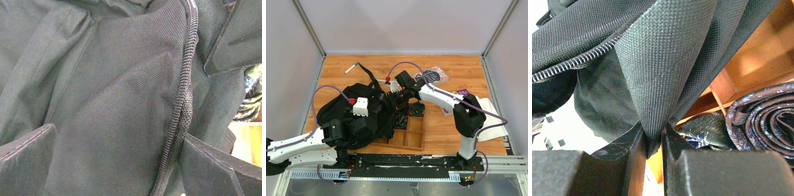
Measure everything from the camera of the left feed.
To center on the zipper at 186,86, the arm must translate right.
